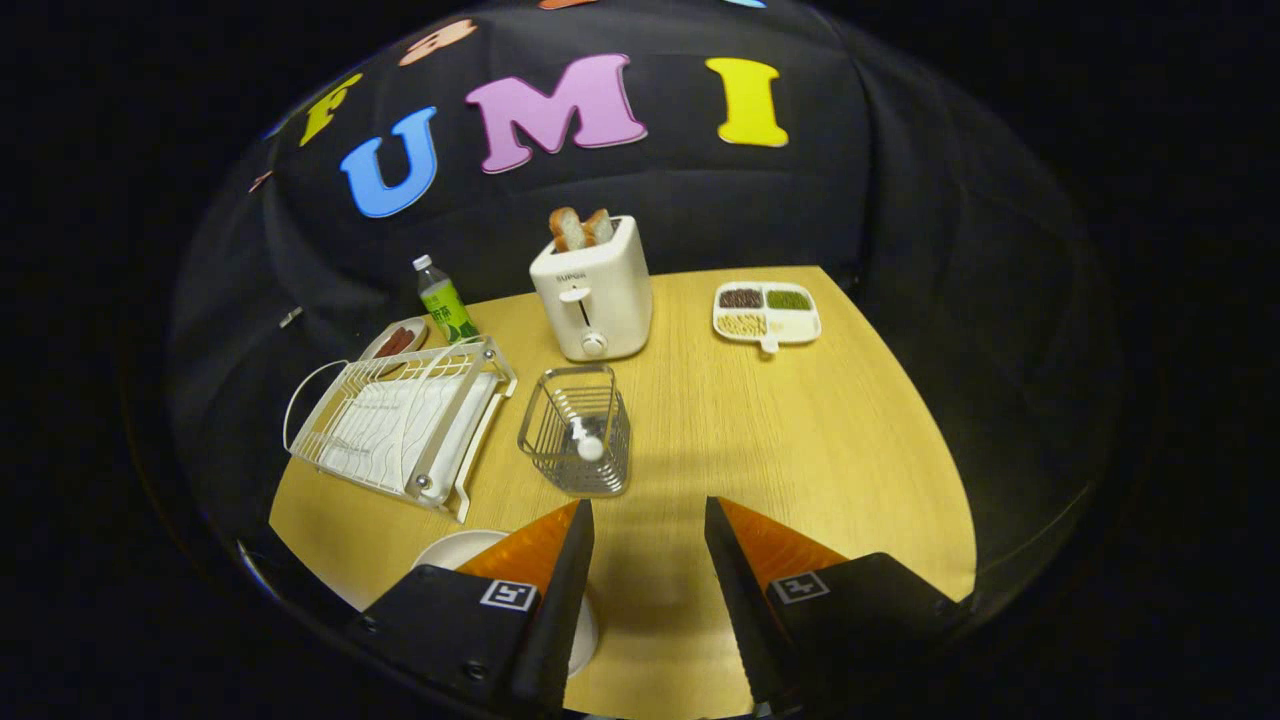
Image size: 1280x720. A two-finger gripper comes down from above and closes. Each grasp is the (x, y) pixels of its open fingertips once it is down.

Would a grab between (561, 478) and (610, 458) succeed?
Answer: No

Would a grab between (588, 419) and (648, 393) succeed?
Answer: Yes

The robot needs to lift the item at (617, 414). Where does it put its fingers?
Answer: [[538, 484], [634, 450]]

